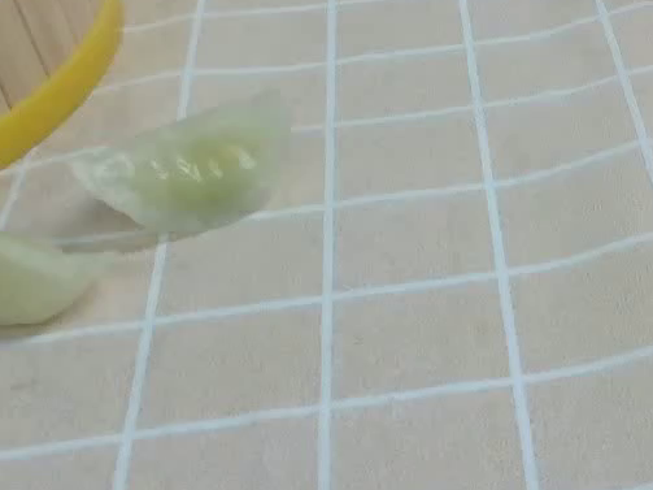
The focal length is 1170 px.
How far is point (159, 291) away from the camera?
0.339 metres

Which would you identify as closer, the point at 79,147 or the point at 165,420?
the point at 165,420

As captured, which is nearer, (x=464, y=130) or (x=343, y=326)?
(x=343, y=326)

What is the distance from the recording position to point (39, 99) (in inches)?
15.74

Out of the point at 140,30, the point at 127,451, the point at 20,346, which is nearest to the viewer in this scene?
the point at 127,451

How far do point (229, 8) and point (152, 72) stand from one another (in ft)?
0.144

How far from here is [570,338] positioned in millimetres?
293

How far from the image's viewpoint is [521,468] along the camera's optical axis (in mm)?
267

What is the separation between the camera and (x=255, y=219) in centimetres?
35.5

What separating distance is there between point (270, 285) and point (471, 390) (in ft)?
0.233

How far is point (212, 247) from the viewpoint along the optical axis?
1.145 feet

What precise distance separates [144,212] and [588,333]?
0.133 metres

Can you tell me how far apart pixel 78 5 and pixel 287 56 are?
0.069 meters

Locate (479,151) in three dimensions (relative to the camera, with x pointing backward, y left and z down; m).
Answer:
(-0.358, -0.046, -0.029)

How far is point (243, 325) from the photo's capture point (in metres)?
0.322

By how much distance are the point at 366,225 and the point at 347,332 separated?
4.2 cm

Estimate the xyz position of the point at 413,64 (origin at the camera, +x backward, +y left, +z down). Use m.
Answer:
(-0.400, -0.029, -0.061)

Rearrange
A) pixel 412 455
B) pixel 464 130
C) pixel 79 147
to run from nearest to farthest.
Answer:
1. pixel 412 455
2. pixel 464 130
3. pixel 79 147

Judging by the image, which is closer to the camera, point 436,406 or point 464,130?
point 436,406

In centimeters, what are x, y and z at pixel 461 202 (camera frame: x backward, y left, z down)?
(-34.2, -3.9, -1.3)

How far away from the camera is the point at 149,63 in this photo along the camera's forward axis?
428 millimetres

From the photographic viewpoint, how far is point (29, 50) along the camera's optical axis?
39.4 centimetres

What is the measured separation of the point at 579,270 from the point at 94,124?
0.177 meters
